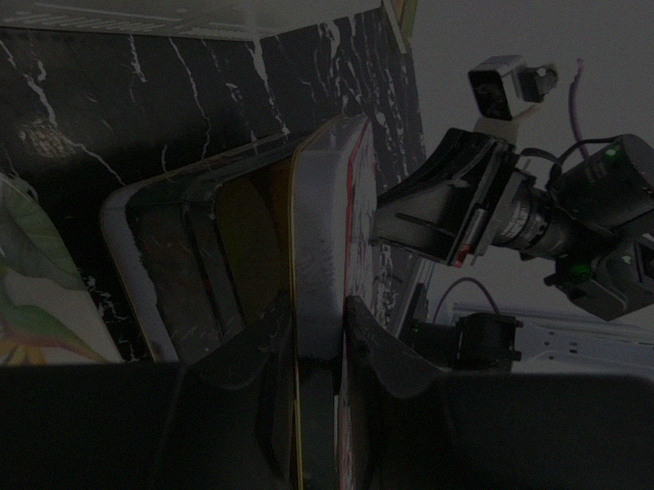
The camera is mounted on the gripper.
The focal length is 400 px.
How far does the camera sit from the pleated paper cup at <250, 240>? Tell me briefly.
Approximately 16.3 cm.

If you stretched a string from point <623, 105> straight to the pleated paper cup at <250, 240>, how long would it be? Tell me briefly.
Best guess: 64.4 cm.

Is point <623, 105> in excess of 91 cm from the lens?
no

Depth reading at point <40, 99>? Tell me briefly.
Estimated at 15.0 cm.

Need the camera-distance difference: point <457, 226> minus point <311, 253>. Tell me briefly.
18.5 cm more distance.

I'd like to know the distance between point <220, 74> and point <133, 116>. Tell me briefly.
That's roughly 7.1 cm.

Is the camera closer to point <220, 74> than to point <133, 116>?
no

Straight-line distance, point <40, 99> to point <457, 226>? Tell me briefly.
Looks like 25.7 cm.

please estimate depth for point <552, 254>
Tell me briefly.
The depth is 34.6 cm.

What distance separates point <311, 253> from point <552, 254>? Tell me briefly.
That's roughly 30.7 cm.

